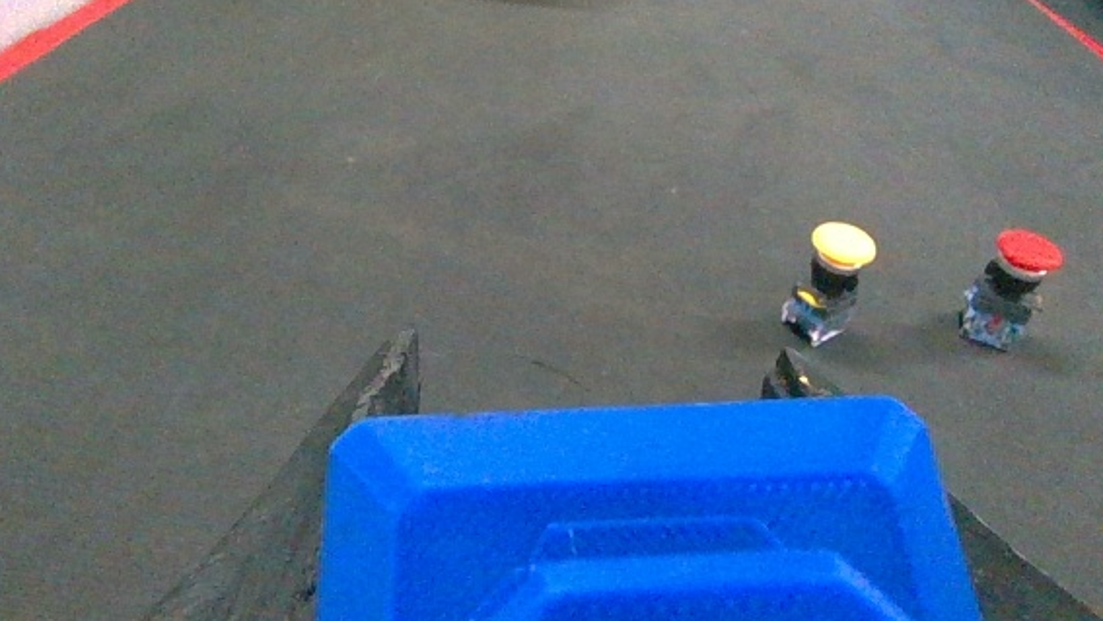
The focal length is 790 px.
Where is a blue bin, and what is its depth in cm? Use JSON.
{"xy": [786, 524], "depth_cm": 6.1}
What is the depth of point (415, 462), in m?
0.062
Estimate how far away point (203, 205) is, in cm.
62.5
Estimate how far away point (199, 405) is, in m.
0.455
